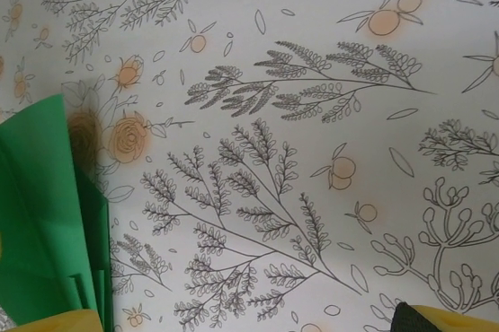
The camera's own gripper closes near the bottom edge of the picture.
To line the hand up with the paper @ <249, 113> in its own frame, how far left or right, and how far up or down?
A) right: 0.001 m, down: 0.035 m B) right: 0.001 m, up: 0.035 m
B
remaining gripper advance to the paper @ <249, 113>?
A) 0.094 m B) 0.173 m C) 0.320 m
A
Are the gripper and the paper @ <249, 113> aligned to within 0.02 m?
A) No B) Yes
A
